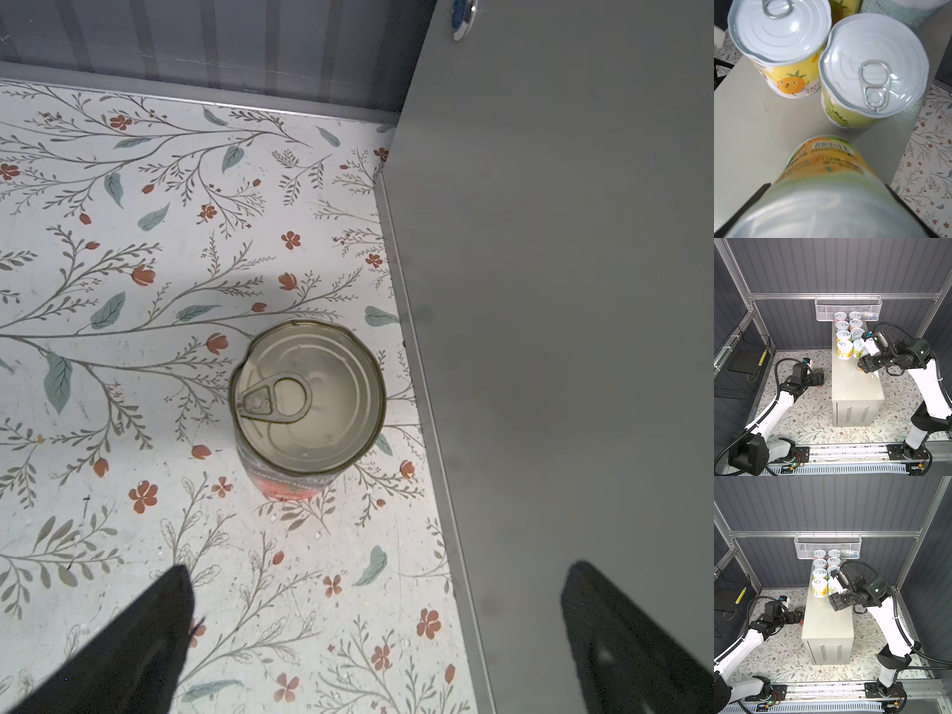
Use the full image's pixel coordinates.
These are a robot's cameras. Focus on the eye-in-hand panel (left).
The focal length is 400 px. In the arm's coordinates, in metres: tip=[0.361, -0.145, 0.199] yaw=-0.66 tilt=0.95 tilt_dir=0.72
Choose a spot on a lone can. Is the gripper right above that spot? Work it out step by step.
Lone can: pixel (308, 395)
Going straight down, the gripper lands at: (303, 577)
Gap right in the image ≈ -0.013 m
Gap up in the image ≈ 0.074 m
Image right, in the arm's axes = (cos(yaw), sin(yaw)) = (cos(-0.66), sin(-0.66)) = (0.790, -0.613)
Image up, in the arm's axes = (-sin(yaw), cos(yaw)) = (0.613, 0.790)
Move = gap right × image right + gap up × image up = -0.013 × (0.790, -0.613) + 0.074 × (0.613, 0.790) = (0.035, 0.066) m
New position = tip + move = (0.361, -0.145) + (0.035, 0.066) = (0.396, -0.079) m
Length of the move = √(0.035² + 0.066²) = 0.075 m
Lined up (within 0.02 m)? 0.075 ≥ 0.02, so no
